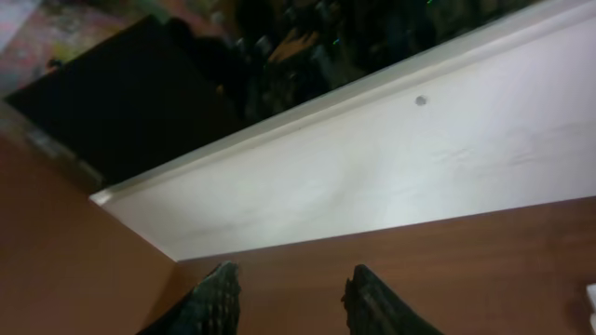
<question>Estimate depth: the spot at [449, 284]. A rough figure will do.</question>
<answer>Approx. 61 centimeters</answer>
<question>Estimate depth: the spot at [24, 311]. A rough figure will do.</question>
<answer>Approx. 79 centimeters</answer>
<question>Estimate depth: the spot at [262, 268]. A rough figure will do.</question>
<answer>Approx. 92 centimeters</answer>
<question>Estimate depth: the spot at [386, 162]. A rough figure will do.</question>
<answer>Approx. 64 centimeters</answer>
